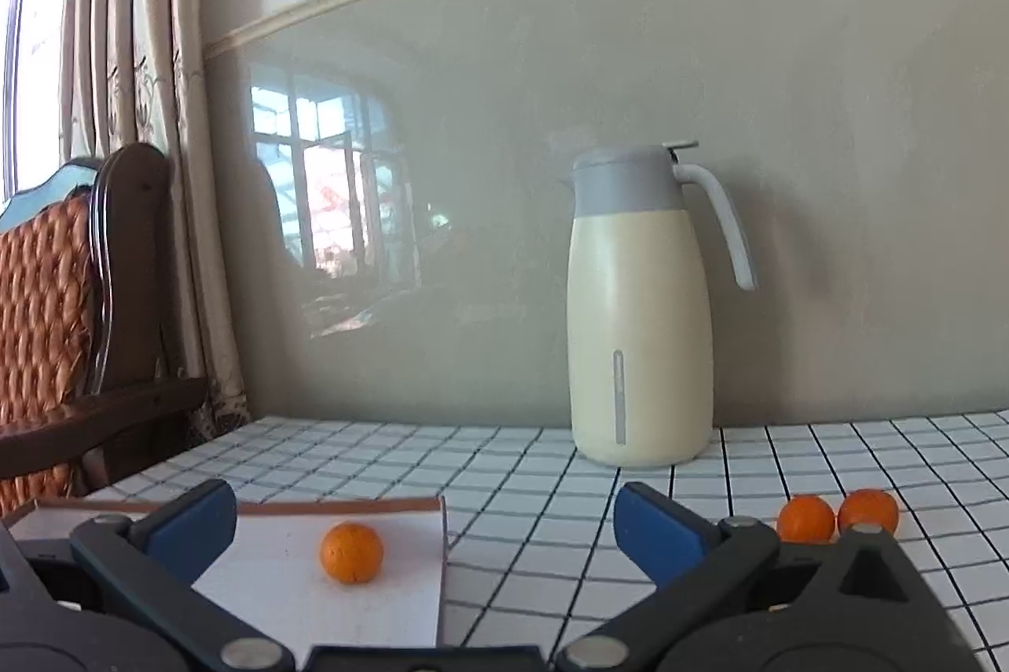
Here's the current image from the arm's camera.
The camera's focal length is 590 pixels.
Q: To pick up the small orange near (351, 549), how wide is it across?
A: Roughly 0.040 meters.
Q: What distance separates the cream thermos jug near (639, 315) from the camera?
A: Roughly 0.459 meters.
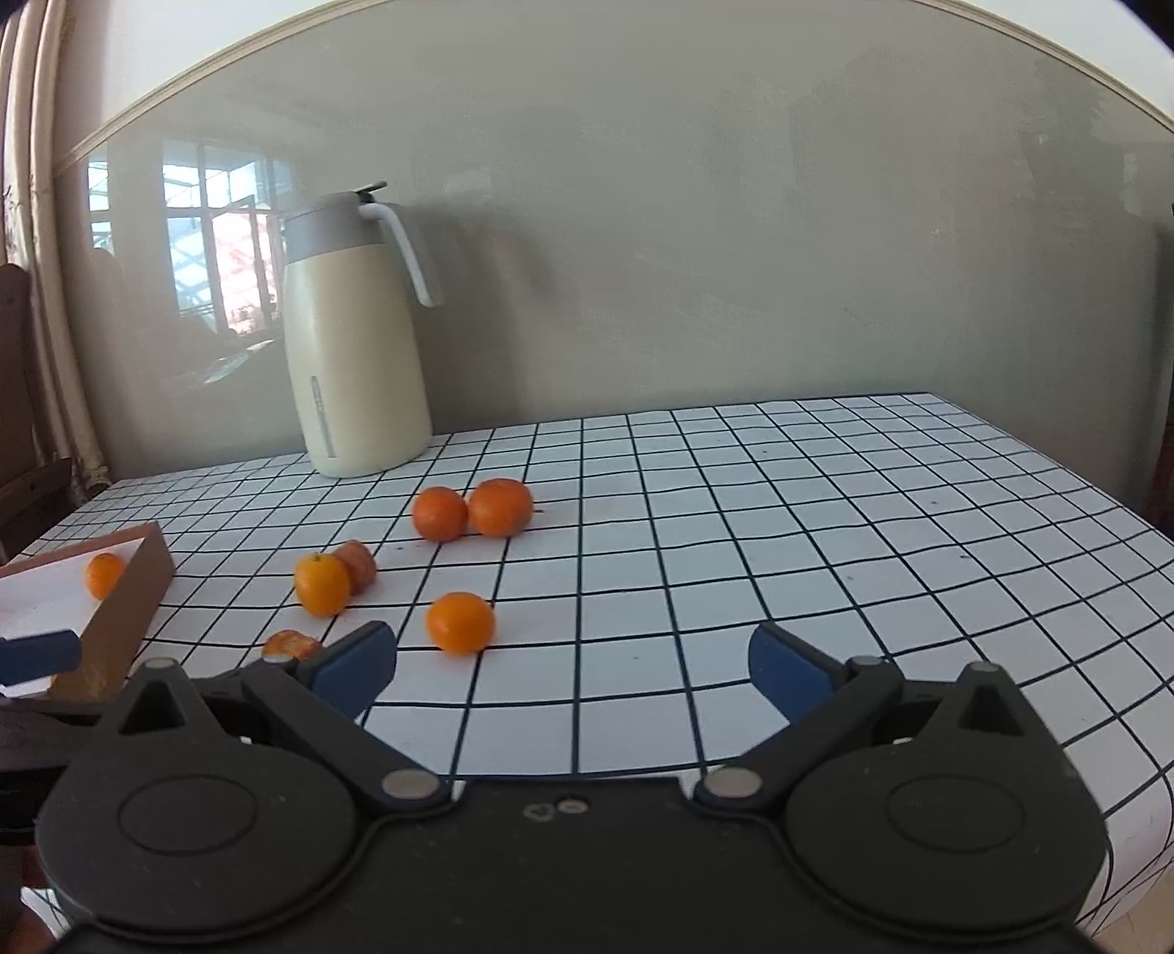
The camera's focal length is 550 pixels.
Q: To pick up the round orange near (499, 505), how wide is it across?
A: Roughly 0.042 meters.
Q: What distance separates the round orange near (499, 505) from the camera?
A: Roughly 0.350 meters.
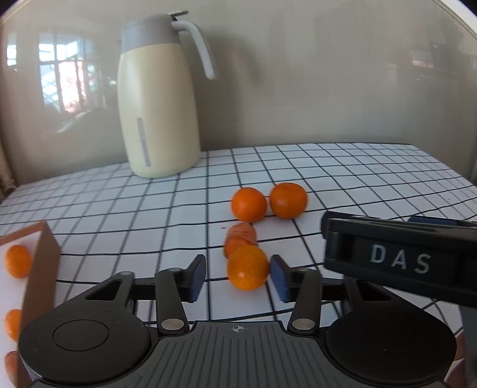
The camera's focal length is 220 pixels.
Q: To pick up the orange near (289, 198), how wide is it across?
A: Roughly 0.041 meters.
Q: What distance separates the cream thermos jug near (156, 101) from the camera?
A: Roughly 0.291 meters.
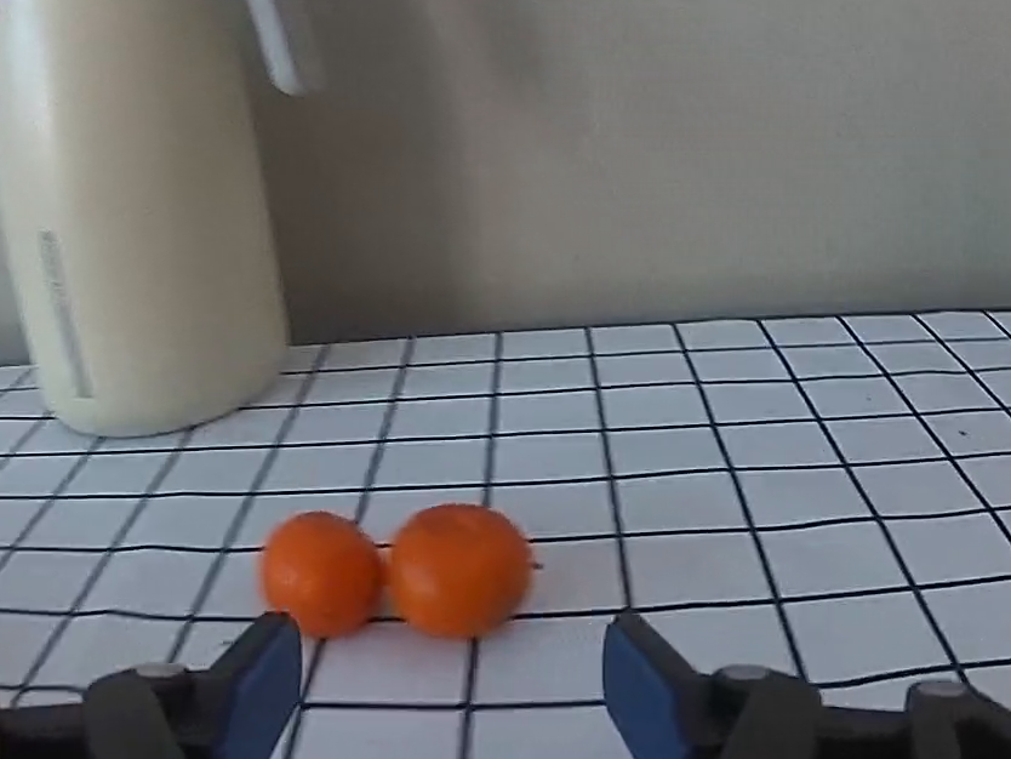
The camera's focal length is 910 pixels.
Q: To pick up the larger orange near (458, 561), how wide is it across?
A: Roughly 0.042 meters.
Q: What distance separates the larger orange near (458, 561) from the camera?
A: Roughly 0.257 meters.
